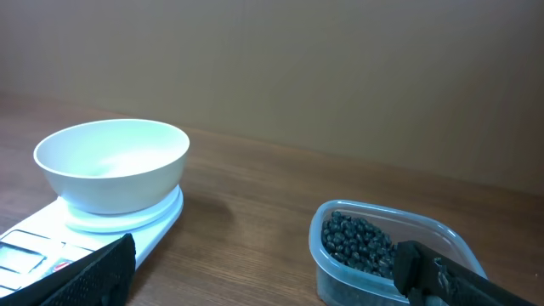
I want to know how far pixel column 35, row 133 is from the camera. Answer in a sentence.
As far as I can tell, pixel column 35, row 133 is 55.6 centimetres from the camera.

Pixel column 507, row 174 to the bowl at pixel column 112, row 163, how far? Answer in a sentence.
In the real scene, pixel column 507, row 174 and the bowl at pixel column 112, row 163 are separated by 73.1 centimetres, point to point.

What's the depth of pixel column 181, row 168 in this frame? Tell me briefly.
Pixel column 181, row 168 is at a depth of 34.5 centimetres.

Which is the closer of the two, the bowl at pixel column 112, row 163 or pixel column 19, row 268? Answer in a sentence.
Between the bowl at pixel column 112, row 163 and pixel column 19, row 268, the one closer to the camera is pixel column 19, row 268.

